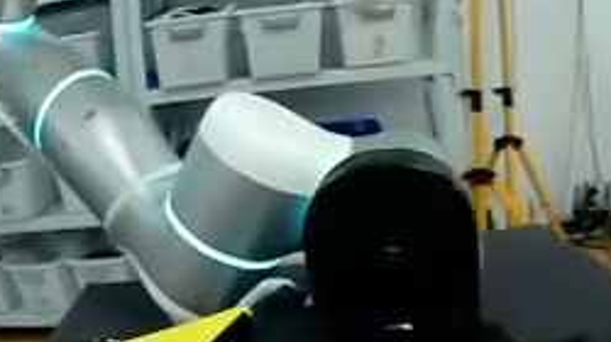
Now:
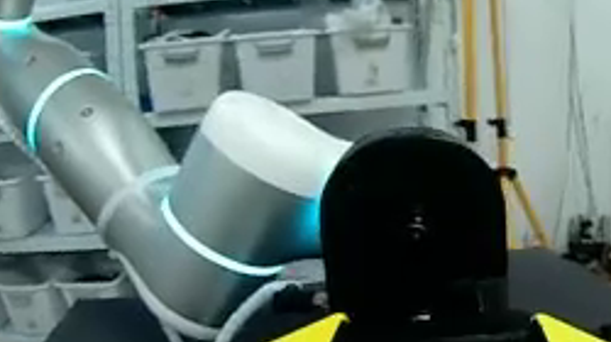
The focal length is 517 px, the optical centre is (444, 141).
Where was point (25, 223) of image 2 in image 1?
[35, 202]
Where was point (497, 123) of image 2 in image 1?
[503, 92]
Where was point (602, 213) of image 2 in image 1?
[608, 180]
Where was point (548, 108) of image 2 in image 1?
[555, 75]
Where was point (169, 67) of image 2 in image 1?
[175, 43]
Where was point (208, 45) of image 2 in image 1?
[214, 21]
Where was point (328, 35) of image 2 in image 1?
[334, 8]
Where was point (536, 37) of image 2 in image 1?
[543, 6]
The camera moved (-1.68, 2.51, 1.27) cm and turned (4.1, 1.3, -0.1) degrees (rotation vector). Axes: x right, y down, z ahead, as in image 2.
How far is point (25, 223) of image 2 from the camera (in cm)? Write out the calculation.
In image 1: (35, 202)
Lens distortion: too large to triangulate
Estimated depth ≈ 138.1 cm
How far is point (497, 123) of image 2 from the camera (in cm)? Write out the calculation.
In image 1: (503, 92)
Lens distortion: small
With the camera's turn undone = (503, 92) rotated by (-4.1, -1.3, 0.1) degrees = (491, 129)
Disparity in x = 491 − 497 = -6 px, too small to triangulate
Estimated depth ≈ 200.2 cm
